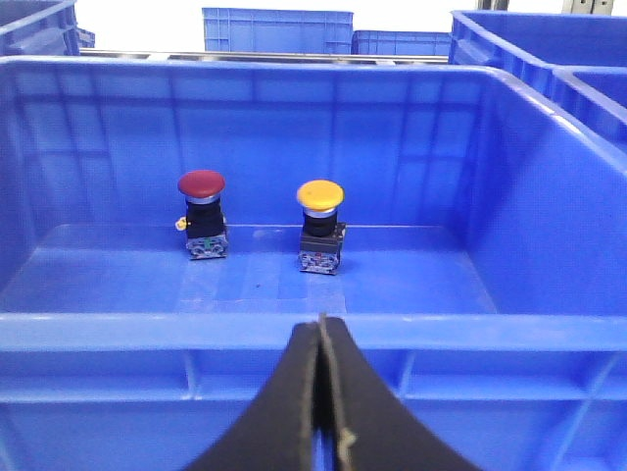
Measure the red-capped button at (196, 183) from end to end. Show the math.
Actual size ≈ 3.8 cm
Endpoints: (178, 183), (224, 183)
Size in the image = 224 - 178 = 46 px
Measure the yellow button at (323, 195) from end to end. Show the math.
Actual size ≈ 3.7 cm
Endpoints: (297, 195), (343, 195)
Size in the image = 343 - 297 = 46 px
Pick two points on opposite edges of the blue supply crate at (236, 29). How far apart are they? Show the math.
Actual size ≈ 42.7 cm
Endpoints: (204, 29), (352, 32)
Size in the image = √((352 - 204)² + (32 - 29)²) = 148 px
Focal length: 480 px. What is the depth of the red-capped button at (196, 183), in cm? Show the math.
Distance = focal length × actual size / size in the image = 480 × 3.8 / 46 = 39.7 cm
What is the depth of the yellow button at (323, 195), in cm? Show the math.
Distance = focal length × actual size / size in the image = 480 × 3.7 / 46 = 38.6 cm
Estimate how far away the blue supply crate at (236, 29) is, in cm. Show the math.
Distance = focal length × actual size / size in the image = 480 × 42.7 / 148 = 138.5 cm
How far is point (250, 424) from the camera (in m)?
0.073
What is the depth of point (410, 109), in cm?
42.8
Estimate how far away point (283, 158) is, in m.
0.447
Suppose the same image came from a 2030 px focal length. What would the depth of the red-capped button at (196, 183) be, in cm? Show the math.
Distance = focal length × actual size / size in the image = 2030 × 3.8 / 46 = 167.7 cm
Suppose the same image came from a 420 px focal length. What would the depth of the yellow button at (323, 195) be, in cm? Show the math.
Distance = focal length × actual size / size in the image = 420 × 3.7 / 46 = 33.8 cm
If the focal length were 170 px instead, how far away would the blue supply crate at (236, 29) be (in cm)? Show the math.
Distance = focal length × actual size / size in the image = 170 × 42.7 / 148 = 49.0 cm
